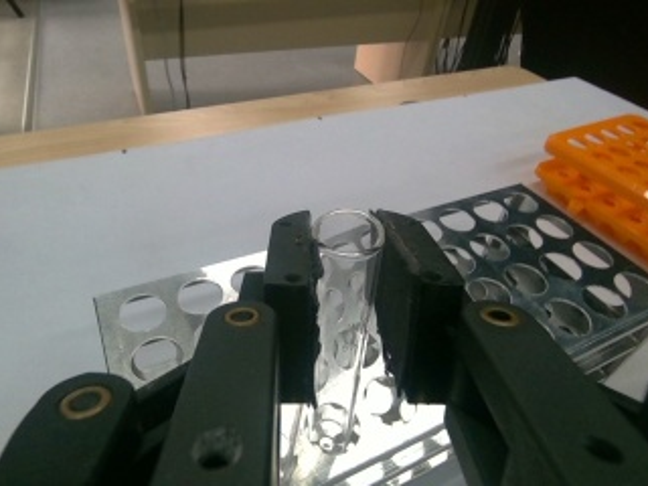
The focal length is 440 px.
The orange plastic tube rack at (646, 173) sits 34.5 cm from the camera.
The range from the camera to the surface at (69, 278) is 26.7 cm.
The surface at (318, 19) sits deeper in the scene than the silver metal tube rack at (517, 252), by 126.9 cm.
